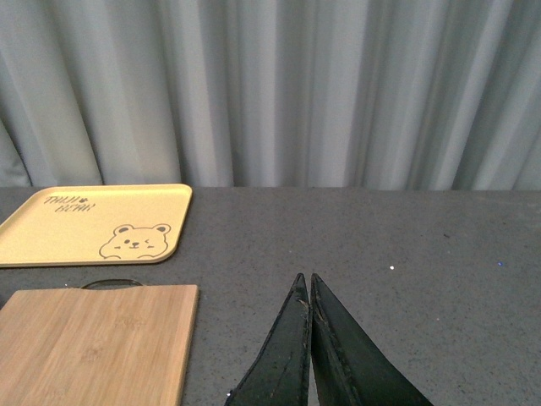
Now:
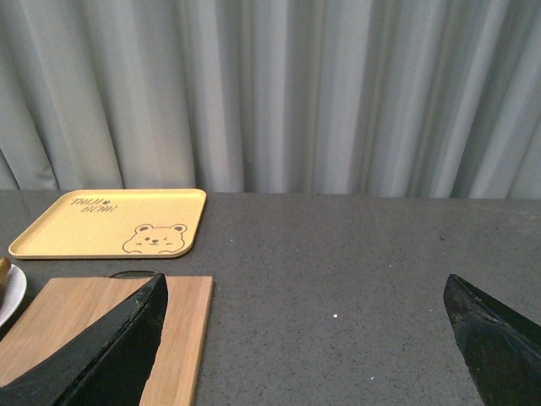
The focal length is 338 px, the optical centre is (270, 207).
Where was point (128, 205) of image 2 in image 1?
[107, 203]
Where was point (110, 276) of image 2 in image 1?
[83, 286]
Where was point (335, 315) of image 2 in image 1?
hidden
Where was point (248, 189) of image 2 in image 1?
[237, 182]
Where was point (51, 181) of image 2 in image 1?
[23, 177]
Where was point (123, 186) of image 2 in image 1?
[102, 181]
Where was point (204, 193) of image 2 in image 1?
[189, 188]
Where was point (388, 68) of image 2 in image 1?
[388, 50]
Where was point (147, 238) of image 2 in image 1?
[127, 241]
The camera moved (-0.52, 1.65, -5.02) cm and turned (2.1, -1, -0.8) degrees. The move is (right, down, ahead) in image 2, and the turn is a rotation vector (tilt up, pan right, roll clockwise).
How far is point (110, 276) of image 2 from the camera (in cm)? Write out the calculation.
In image 1: (83, 286)
Lens distortion: small
Without the rotation = (83, 286) rotated by (-2.1, 1, 0.8) degrees = (88, 296)
Disparity in x = 88 - 110 = -22 px
Pixels from centre = 88 - 270 = -182 px
Depth = (focal length * move right - pixels from centre * move ahead) / disparity = (338 * (-0.52) - (-182) * (-5.02)) / (-22) = (-175.76 - 913.64) / (-22) = -1089.4 / (-22) = 49.5 cm
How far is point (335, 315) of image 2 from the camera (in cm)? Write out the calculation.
In image 1: hidden, so can't triangulate
Depth by eye: about 44.5 cm
